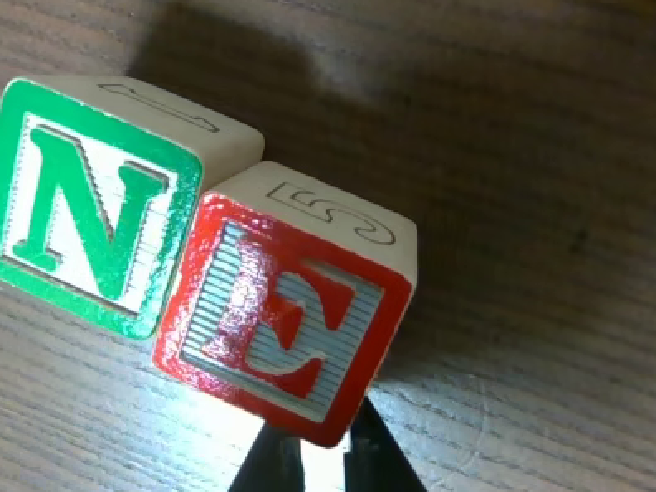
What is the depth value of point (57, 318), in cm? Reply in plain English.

The distance from the camera to point (57, 318) is 11.4 centimeters.

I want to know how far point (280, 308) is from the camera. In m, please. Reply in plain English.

The z-distance from the camera to point (280, 308) is 0.071 meters.

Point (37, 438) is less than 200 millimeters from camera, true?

Yes

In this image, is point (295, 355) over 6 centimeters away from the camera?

Yes

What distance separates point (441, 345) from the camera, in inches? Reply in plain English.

Point (441, 345) has a depth from the camera of 4.0 inches.

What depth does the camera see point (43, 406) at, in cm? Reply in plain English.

Measured from the camera, point (43, 406) is 12.1 centimeters away.

